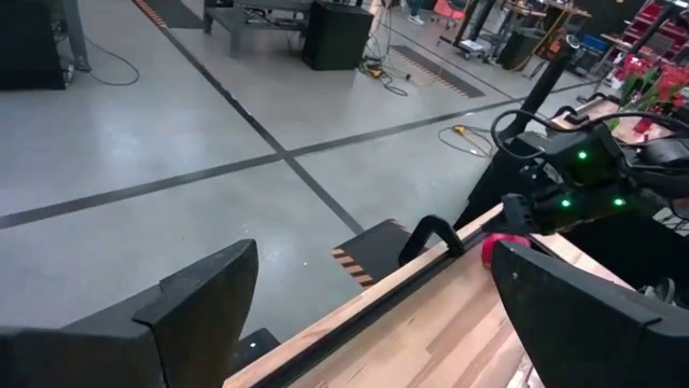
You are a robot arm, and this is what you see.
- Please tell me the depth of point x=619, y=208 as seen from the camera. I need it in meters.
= 0.46
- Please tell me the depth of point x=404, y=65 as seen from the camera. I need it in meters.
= 4.49
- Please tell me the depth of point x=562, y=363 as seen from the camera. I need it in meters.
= 0.08
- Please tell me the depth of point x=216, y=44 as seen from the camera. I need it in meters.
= 3.34
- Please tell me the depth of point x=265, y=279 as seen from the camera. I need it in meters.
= 1.54
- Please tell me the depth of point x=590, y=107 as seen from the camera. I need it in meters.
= 1.82
